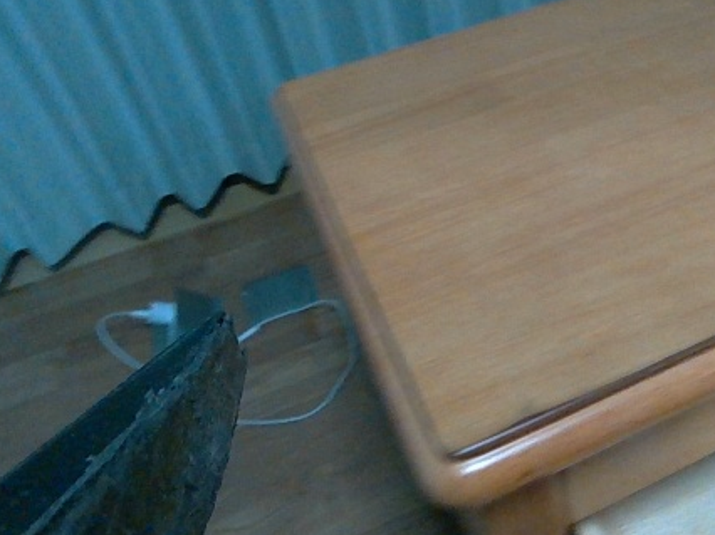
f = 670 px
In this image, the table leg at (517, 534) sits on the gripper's right.
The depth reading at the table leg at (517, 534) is 30 cm.
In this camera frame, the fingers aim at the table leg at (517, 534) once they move down.
